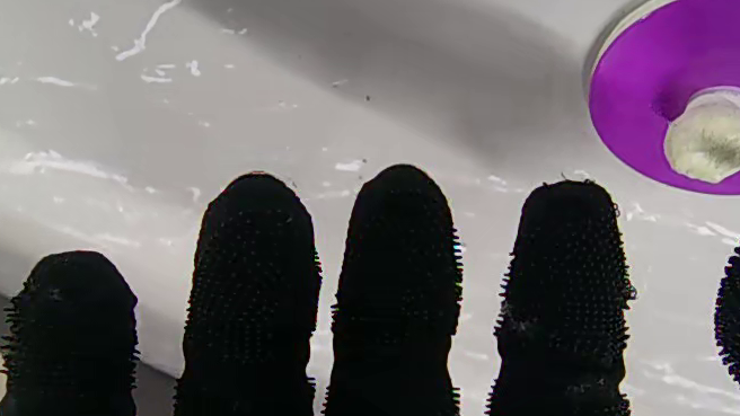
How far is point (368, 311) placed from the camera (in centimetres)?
8.5

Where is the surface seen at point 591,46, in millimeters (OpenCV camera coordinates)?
(37, -27, 108)

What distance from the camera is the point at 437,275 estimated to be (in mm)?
85

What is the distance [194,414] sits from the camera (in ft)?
0.279

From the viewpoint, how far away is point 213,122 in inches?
6.76

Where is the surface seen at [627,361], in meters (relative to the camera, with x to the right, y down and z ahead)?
(0.077, 0.047, 0.184)

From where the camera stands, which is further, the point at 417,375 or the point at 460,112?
the point at 460,112

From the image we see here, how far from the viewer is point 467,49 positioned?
0.119 metres

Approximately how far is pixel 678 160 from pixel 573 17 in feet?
0.095

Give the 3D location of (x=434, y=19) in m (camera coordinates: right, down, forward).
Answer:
(0.012, -0.034, 0.117)

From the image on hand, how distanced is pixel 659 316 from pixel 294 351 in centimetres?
11.3

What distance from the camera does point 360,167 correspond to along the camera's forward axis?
0.161 meters

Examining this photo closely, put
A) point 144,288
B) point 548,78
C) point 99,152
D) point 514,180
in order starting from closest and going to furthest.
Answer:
point 548,78, point 514,180, point 99,152, point 144,288

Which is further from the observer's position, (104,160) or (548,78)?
(104,160)

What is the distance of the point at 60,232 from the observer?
0.998 ft

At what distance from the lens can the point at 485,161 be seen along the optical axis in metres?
0.141

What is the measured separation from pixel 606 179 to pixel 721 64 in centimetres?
3.7

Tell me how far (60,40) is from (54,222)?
0.151 meters

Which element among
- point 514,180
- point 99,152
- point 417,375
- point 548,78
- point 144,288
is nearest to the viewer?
point 417,375

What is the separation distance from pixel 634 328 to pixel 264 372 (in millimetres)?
122

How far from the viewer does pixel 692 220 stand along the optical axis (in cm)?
13.0

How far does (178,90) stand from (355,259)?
0.332 ft

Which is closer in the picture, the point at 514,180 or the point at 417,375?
the point at 417,375
